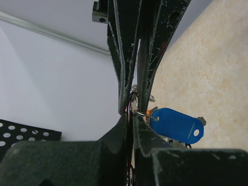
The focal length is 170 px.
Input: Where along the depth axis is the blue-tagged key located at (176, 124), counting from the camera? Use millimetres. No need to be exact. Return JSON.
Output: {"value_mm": 122}
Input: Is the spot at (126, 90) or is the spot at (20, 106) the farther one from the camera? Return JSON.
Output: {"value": "spot at (20, 106)"}
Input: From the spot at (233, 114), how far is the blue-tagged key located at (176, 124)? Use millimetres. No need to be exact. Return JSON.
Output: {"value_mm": 439}
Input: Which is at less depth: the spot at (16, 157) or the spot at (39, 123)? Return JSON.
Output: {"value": "spot at (16, 157)"}
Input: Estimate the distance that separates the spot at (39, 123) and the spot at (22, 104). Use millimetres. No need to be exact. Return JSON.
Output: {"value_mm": 116}
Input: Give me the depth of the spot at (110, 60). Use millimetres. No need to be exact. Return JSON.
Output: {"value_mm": 1065}
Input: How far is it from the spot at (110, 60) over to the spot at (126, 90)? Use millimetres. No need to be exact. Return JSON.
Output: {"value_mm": 965}
